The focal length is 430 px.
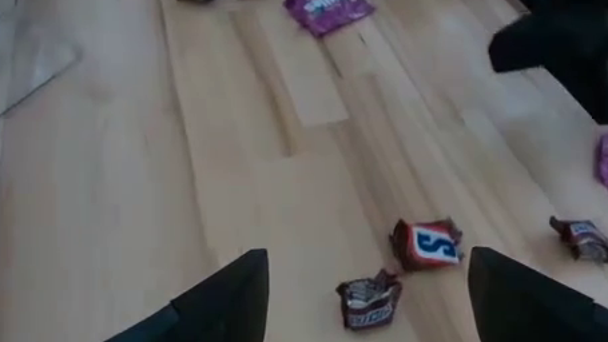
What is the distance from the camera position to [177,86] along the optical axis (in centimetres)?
38.8

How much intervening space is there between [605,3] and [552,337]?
0.301 metres

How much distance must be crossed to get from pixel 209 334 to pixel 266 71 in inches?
14.07

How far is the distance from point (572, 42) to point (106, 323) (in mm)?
336

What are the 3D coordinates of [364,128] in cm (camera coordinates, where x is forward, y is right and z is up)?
(36.3, 5.0, 3.5)

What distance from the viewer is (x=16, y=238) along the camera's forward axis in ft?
0.966

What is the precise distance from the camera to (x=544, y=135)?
36.5cm

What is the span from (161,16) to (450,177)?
0.325 m

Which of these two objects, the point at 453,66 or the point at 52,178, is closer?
the point at 52,178

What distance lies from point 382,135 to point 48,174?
0.847 feet

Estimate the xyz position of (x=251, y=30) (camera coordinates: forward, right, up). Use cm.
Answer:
(44.1, -5.1, 14.0)

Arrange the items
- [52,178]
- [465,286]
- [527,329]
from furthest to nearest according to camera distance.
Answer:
[52,178]
[465,286]
[527,329]

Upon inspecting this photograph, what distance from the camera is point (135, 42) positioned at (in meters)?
0.423

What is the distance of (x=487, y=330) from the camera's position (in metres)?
0.090

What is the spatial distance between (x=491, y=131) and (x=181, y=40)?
298 millimetres

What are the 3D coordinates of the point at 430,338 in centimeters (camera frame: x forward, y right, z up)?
(26.0, 7.8, -10.3)

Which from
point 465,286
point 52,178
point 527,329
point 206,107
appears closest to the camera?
point 527,329

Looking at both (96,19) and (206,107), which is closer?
(206,107)

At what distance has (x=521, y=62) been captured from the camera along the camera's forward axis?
10.91 inches

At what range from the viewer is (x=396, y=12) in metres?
0.468

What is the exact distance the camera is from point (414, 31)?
0.449m

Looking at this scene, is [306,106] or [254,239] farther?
[306,106]

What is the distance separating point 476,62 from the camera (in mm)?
422
